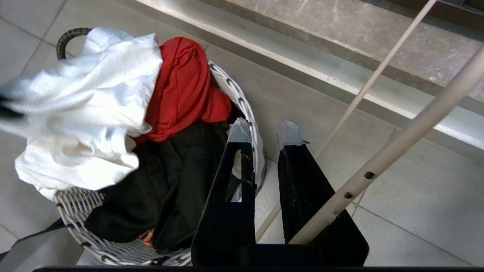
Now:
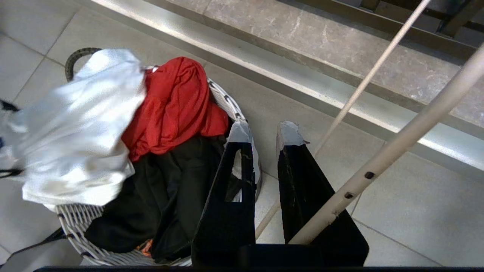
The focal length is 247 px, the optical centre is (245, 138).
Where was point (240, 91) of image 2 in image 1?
[243, 75]
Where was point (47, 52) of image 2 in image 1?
[44, 36]
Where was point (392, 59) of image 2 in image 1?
[410, 38]
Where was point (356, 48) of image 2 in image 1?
[370, 26]
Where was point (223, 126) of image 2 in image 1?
[225, 111]
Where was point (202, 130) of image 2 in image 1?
[203, 116]
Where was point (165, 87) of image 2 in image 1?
[162, 70]
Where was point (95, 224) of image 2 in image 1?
[95, 214]
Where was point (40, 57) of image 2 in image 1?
[37, 40]
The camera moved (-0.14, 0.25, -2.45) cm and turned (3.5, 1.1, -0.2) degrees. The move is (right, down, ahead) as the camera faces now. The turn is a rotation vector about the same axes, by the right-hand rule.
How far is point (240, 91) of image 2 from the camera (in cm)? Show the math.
Same point in image 1: (243, 75)
Lens distortion: small
With the camera's turn undone = (243, 75) rotated by (-3.5, -1.1, 0.2) degrees = (239, 91)
Parallax in x = 239 - 240 = -1 px, too small to triangulate
Depth ~ 77.6 cm
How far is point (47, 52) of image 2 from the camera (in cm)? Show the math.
Same point in image 1: (44, 36)
Lens distortion: too large to triangulate
Depth ~ 91.9 cm
